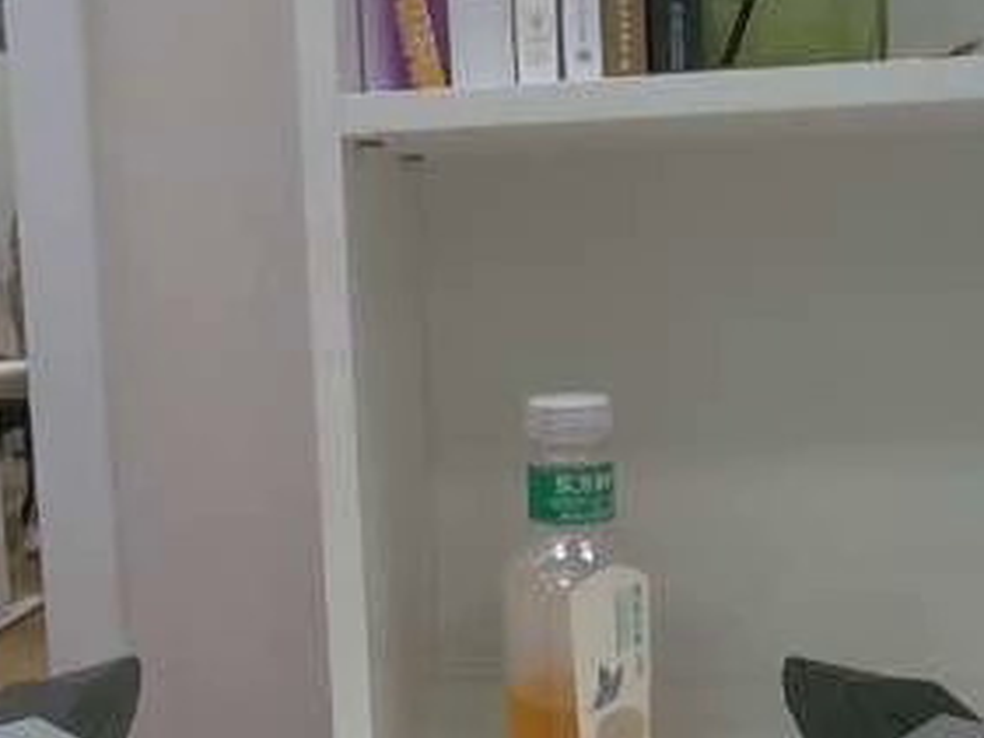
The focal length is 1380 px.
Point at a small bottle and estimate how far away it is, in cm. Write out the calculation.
Location: (579, 610)
Opposite edges: (504, 600), (648, 597)
Size in the image = √((648 − 504)² + (600 − 597)²) = 144 px
Physical size ≈ 6.6 cm
Depth = focal length × physical size ÷ size in the image = 1380 × 6.6 ÷ 144 = 63.2 cm
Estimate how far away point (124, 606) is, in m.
0.904
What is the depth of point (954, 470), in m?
0.819
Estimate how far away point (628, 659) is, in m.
0.632
